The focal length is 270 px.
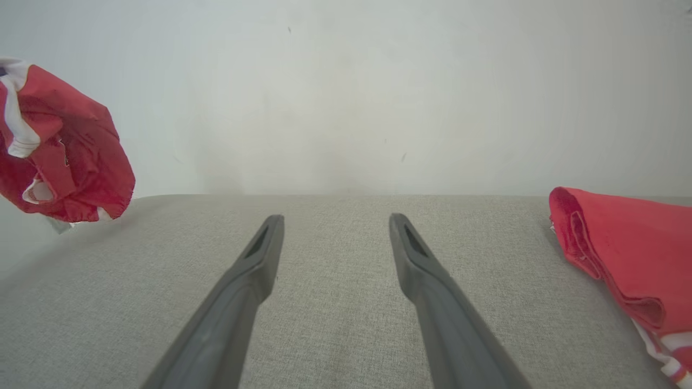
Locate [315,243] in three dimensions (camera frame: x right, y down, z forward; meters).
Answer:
(-0.031, 0.055, 0.284)

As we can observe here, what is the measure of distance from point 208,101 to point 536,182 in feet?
2.14

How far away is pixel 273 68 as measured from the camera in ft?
1.60

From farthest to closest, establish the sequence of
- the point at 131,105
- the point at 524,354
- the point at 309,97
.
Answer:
the point at 131,105, the point at 309,97, the point at 524,354

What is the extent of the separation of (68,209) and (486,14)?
2.116 feet

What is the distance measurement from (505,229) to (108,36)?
0.83 meters

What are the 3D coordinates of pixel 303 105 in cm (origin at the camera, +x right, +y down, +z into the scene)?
(-7.9, -16.6, 50.5)

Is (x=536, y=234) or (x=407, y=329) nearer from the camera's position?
(x=407, y=329)

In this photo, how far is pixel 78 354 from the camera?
203 millimetres

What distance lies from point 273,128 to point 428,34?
1.082 feet

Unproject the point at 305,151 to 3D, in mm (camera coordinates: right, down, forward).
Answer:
(-81, -85, 548)

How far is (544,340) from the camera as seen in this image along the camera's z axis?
0.16 meters

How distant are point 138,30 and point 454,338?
748mm

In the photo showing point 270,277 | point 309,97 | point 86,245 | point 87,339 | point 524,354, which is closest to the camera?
point 270,277

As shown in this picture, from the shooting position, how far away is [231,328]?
0.06m

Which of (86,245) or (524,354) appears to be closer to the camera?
(524,354)

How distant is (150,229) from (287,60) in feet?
1.17

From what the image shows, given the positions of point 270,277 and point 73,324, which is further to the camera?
point 73,324

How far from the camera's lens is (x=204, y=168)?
64.8 centimetres

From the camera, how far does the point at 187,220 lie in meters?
0.38

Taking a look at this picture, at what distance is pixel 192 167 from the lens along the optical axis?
66.0cm

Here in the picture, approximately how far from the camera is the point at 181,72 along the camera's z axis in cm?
54.6

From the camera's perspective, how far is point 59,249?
37.0 cm
